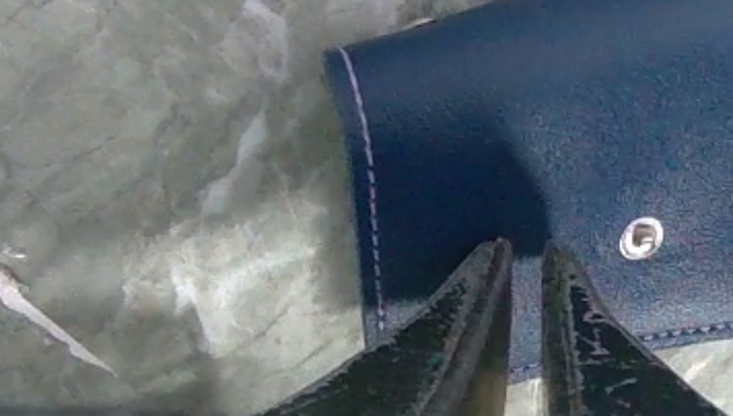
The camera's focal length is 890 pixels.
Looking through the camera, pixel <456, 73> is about 142 mm away.
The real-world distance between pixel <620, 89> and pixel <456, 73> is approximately 28 mm.
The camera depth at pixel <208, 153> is 146 mm.
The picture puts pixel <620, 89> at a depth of 144 mm.
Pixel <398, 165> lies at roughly 146 mm from the camera.
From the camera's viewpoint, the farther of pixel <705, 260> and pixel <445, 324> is pixel <705, 260>.
